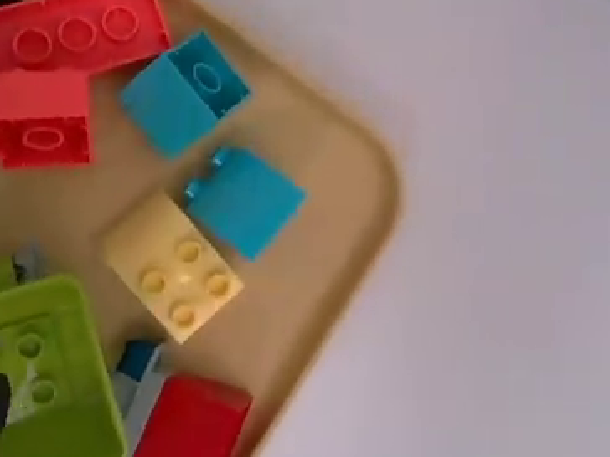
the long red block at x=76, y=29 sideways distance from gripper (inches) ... left: 3.4
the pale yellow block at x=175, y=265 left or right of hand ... left
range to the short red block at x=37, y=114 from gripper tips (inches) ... 6.0
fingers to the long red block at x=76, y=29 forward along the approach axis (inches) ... 6.4
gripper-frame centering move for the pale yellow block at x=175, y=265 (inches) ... left: 1.9, down: 2.9
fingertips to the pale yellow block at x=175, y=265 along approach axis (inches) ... 4.9
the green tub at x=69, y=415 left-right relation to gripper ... left
